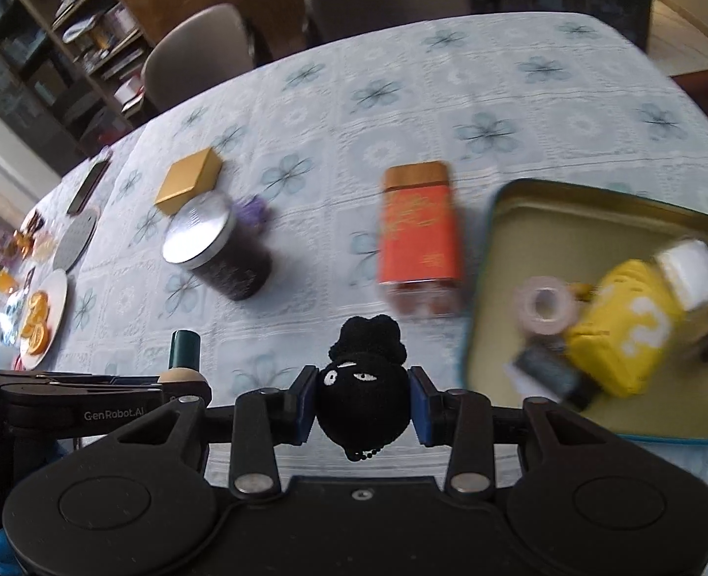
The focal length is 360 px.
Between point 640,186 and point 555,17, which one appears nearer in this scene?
point 640,186

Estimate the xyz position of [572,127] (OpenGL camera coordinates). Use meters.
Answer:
(0.253, 0.188, -0.344)

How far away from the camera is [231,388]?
0.333 metres

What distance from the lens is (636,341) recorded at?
17.9 centimetres

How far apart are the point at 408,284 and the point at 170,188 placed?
38.7 centimetres

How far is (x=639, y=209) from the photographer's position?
0.256m

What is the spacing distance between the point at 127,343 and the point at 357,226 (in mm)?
330

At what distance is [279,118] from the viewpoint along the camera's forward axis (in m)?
0.514

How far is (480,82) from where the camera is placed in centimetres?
42.1

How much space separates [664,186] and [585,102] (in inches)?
6.09

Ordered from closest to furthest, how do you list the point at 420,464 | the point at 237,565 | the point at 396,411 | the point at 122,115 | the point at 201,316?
the point at 237,565, the point at 396,411, the point at 420,464, the point at 201,316, the point at 122,115

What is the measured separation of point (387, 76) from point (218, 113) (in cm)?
32.3

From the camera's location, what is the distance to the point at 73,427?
0.107 m

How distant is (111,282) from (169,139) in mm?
318

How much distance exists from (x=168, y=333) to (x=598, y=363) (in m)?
0.424

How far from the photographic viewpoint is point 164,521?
0.140 ft

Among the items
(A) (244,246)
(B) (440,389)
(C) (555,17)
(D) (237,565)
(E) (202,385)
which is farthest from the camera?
(C) (555,17)

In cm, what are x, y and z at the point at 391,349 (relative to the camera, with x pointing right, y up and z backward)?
(1.4, -2.4, -14.1)

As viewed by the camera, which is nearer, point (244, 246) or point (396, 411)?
point (396, 411)

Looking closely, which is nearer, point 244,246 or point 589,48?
point 244,246

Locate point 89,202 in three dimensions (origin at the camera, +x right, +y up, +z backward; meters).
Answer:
(-0.596, 0.192, -0.654)

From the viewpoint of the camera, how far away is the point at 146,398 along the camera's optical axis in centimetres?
14.3

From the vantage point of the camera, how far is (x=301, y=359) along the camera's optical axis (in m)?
0.324
